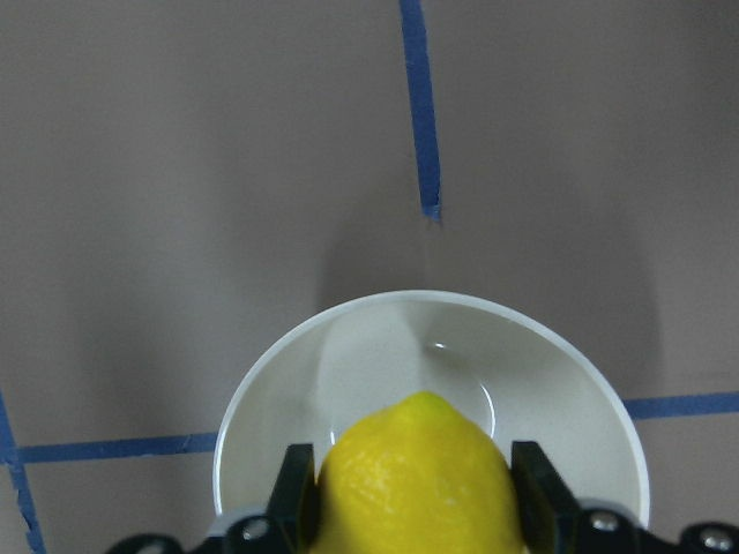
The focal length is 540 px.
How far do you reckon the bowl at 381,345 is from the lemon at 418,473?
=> Best guess: 11.8 cm.
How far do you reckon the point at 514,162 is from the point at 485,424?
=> Best guess: 12.2 cm.
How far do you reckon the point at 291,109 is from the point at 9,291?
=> Best guess: 17.7 cm.
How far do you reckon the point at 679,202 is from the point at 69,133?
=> Best guess: 28.1 cm.
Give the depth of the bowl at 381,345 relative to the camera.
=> Its depth is about 25.3 cm.
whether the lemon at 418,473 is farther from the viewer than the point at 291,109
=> no
